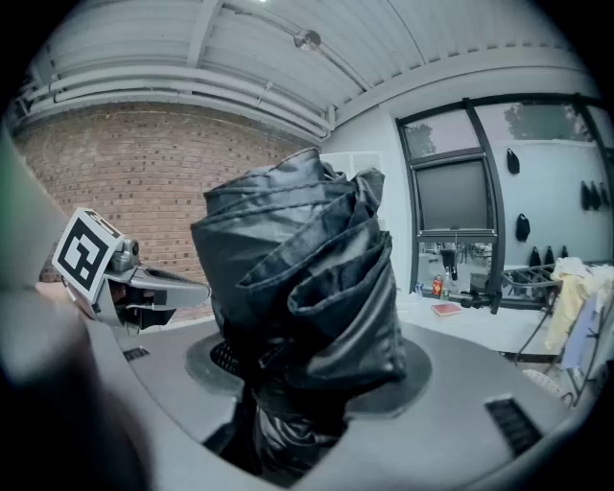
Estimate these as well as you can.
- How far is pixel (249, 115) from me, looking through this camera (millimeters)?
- Approximately 1292 millimeters.
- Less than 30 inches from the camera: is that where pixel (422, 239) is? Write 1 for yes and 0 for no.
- 0
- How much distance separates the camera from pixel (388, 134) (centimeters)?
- 124.8 centimeters.
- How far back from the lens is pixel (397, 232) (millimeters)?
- Pixel (397, 232) sits about 1249 millimeters away.
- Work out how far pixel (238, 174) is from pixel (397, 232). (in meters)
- The distance is about 1.682 meters.
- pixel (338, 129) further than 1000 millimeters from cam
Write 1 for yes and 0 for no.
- 1
